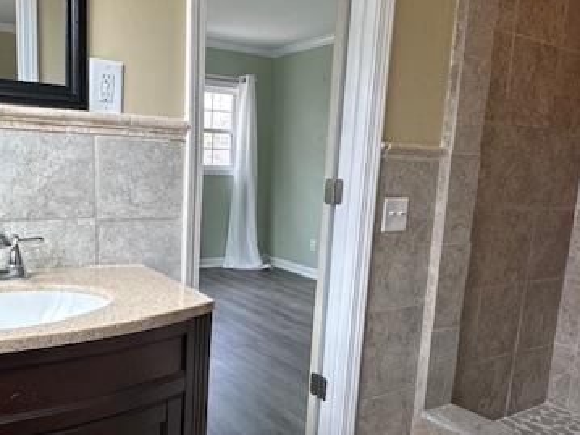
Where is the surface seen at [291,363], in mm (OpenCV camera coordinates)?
(1, 889, 3048)

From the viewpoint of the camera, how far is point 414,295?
202cm

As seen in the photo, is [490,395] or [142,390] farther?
[490,395]

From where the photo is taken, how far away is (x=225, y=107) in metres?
5.88

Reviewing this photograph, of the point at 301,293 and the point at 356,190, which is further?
the point at 301,293

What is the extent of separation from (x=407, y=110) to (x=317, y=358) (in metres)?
0.97

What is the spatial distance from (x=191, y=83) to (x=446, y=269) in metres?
1.22

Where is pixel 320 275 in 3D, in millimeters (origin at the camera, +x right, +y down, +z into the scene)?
(109, 226, 1951)

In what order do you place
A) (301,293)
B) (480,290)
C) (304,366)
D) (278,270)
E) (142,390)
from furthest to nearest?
(278,270) → (301,293) → (304,366) → (480,290) → (142,390)

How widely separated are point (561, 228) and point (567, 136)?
1.41 ft

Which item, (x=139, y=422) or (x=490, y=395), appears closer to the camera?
(x=139, y=422)

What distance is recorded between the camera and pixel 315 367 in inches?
77.3

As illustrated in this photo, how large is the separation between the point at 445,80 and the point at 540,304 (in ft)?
4.21

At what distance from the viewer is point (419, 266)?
202cm

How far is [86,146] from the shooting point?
127cm

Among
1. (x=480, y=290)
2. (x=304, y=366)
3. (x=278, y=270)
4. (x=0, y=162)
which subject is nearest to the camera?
(x=0, y=162)

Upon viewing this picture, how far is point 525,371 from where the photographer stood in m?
2.61

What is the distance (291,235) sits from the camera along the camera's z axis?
5.87 meters

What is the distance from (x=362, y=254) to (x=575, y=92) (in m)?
1.44

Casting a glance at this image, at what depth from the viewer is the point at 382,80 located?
5.89 ft

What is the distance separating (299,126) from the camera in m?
5.77

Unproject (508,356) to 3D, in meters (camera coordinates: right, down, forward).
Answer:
(1.01, 0.67, 2.52)

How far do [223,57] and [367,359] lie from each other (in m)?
4.55
